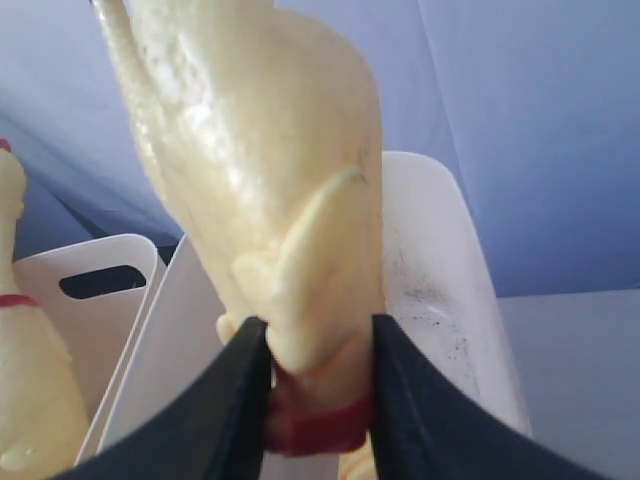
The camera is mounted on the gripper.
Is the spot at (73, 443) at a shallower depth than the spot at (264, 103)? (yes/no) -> no
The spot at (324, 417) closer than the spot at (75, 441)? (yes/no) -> yes
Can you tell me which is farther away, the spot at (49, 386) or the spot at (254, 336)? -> spot at (49, 386)
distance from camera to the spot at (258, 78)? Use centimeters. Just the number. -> 11
